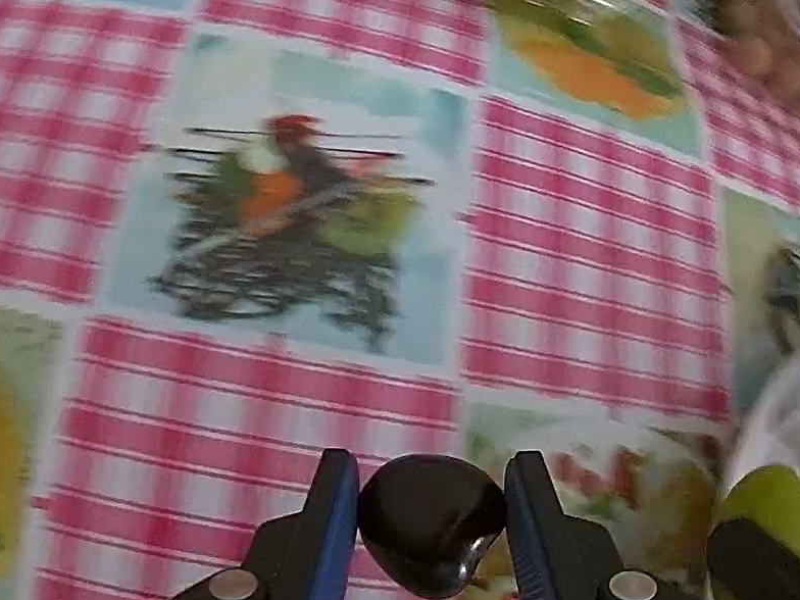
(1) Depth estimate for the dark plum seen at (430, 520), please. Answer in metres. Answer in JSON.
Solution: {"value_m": 0.116}
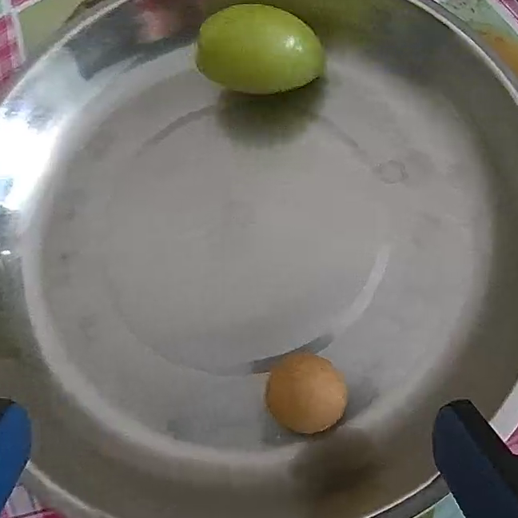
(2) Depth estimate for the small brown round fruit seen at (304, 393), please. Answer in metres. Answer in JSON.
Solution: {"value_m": 0.145}
